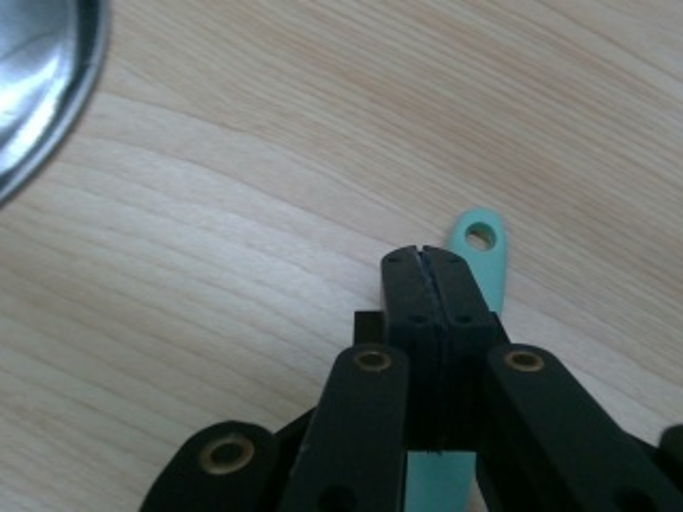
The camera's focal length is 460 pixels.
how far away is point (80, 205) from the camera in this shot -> approximately 13.0 cm
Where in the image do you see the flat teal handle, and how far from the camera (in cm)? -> (481, 240), 12.4 cm
